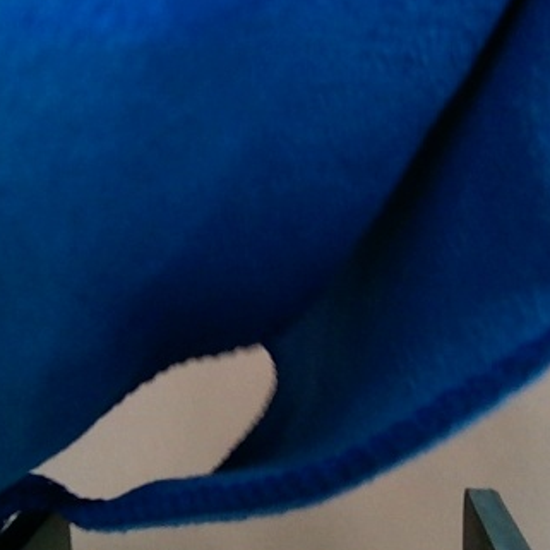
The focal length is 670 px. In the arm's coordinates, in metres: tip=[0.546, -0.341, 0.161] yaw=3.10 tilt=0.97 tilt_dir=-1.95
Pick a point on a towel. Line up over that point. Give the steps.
Towel: at (275, 144)
Where the gripper would land: (270, 505)
Gap right in the picture ≈ -0.040 m
Gap up in the picture ≈ 0.001 m
Picture right, in the arm's axes = (cos(yaw), sin(yaw)) = (cos(3.10), sin(3.10)) = (-0.999, 0.042)
Picture up, in the arm's axes = (-sin(yaw), cos(yaw)) = (-0.042, -0.999)
Move = gap right × picture right + gap up × picture up = -0.040 × (-0.999, 0.042) + 0.001 × (-0.042, -0.999) = (0.040, -0.003) m
New position = tip + move = (0.546, -0.341) + (0.040, -0.003) = (0.586, -0.344) m
Length of the move = √(0.040² + (-0.003)²) = 0.040 m
Lined up before the move (within 0.02 m)? 0.040 ≥ 0.02, so no
